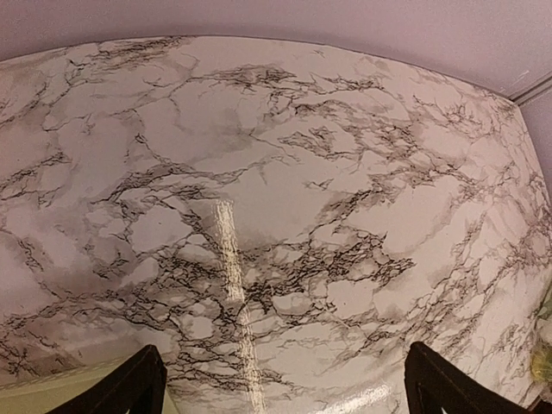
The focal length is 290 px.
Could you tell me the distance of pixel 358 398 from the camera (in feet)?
0.880

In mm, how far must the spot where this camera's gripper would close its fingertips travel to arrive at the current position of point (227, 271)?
177

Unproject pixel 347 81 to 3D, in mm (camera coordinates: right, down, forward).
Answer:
(90, -180, 365)

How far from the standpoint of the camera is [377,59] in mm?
400

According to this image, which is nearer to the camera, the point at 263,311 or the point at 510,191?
the point at 263,311

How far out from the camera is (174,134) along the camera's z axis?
0.909 ft

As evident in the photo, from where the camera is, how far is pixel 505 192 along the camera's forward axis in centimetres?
43.8

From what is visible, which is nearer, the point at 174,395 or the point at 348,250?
the point at 174,395

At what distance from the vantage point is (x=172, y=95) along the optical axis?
0.286 metres

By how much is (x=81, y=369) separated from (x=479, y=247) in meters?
0.529

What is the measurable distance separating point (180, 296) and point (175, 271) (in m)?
0.023

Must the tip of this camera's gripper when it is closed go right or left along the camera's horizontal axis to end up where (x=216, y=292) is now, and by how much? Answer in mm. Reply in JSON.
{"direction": "left", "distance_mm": 61}

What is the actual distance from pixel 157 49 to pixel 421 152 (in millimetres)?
377

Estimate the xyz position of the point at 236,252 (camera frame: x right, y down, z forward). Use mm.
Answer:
(-42, 37, 269)

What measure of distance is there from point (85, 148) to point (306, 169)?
0.236m

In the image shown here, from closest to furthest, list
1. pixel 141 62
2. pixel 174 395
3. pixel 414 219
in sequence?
pixel 174 395 < pixel 141 62 < pixel 414 219

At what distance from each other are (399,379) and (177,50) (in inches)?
18.78

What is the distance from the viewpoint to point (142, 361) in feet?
0.258

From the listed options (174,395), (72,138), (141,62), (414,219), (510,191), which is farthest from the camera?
(510,191)

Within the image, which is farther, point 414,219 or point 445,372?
point 414,219

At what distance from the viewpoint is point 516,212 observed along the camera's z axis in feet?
1.441

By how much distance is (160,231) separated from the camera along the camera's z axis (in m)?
0.252

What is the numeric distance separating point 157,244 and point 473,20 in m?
0.559

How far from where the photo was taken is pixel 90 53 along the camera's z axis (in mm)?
266

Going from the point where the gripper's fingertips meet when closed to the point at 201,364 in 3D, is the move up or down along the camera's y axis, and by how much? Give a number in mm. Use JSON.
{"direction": "down", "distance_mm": 85}

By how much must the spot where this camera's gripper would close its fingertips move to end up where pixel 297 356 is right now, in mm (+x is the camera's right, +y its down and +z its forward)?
(15, 88, 169)

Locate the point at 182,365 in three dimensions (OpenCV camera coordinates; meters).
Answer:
(-0.090, 0.138, 0.229)
